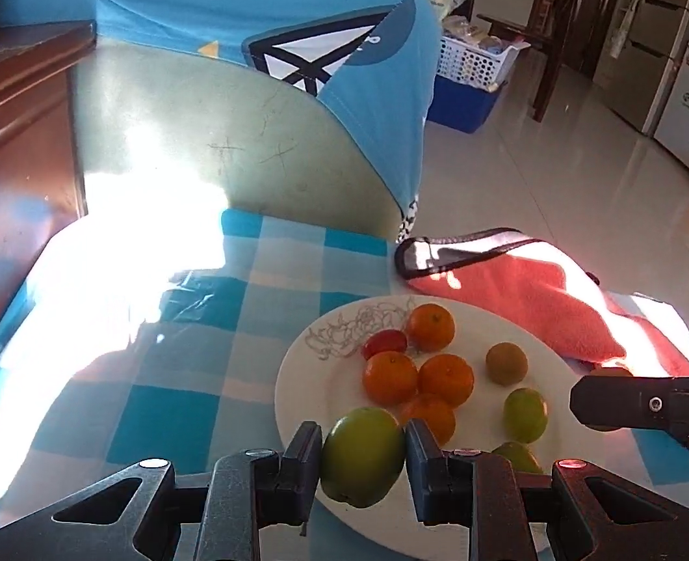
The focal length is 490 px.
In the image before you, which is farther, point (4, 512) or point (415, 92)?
point (415, 92)

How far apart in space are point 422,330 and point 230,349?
0.13m

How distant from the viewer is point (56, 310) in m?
0.31

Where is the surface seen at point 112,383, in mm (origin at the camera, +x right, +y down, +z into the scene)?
(-143, 60, 268)

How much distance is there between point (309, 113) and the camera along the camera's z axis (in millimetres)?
381

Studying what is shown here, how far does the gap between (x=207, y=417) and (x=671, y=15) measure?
3.35m

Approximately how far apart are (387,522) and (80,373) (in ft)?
0.67

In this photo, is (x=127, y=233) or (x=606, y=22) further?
(x=606, y=22)

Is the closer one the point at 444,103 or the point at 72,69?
the point at 72,69

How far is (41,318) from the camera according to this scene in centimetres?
30.2

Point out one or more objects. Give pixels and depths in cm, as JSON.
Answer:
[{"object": "large green fruit", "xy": [363, 467], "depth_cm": 12.4}, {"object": "white plate", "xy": [295, 379], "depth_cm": 27.7}, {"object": "orange-pink towel", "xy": [535, 295], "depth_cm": 37.3}, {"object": "small red fruit", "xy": [385, 343], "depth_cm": 30.2}, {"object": "brown fruit", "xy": [506, 363], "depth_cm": 29.8}, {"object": "blue shirt", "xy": [236, 15], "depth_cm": 33.2}]

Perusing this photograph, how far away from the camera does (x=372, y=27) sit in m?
0.34

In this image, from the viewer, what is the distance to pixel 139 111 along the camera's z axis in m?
0.38

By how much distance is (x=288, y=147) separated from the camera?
40.1 centimetres

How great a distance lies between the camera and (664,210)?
1.62 m

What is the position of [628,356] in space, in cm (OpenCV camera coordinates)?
(21.1, 5.4, 31.4)

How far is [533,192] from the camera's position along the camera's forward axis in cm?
142.4

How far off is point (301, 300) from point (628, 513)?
30.3 cm
